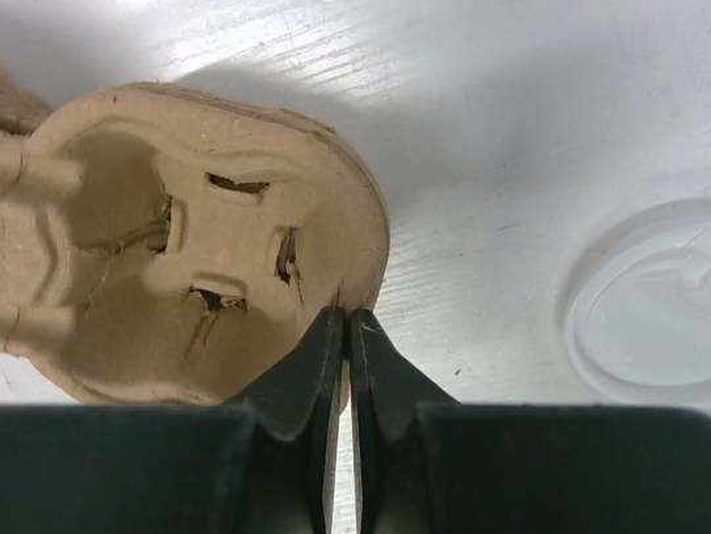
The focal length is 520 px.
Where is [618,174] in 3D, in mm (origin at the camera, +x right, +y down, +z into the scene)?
(94, -33, 184)

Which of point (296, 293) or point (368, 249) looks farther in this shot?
point (296, 293)

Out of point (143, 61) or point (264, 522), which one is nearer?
point (264, 522)

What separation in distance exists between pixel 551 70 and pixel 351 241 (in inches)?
3.78

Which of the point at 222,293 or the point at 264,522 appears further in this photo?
the point at 222,293

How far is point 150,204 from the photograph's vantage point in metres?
0.172

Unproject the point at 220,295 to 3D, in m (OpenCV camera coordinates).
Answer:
(-0.049, 0.010, 0.187)

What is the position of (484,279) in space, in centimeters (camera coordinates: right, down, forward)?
(5.1, 0.5, 20.4)

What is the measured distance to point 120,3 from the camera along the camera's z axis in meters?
0.174

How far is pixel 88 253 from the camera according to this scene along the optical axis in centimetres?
14.9

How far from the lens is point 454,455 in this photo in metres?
0.032

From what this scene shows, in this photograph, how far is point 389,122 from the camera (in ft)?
0.600

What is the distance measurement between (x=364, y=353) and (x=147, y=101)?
7.9cm

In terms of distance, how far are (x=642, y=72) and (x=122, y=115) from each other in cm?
16.2

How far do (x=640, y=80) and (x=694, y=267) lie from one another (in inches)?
2.85

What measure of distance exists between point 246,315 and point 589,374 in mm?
140

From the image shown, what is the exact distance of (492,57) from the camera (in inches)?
6.78

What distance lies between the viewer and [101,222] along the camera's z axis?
0.153m

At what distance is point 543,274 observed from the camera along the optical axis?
201 mm

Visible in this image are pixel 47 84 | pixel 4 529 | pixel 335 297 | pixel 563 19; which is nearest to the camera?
pixel 4 529

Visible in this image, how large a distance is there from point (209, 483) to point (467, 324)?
188 mm

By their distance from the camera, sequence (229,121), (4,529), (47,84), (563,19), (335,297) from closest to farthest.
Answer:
(4,529) → (229,121) → (335,297) → (563,19) → (47,84)

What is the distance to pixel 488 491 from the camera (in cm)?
3.0
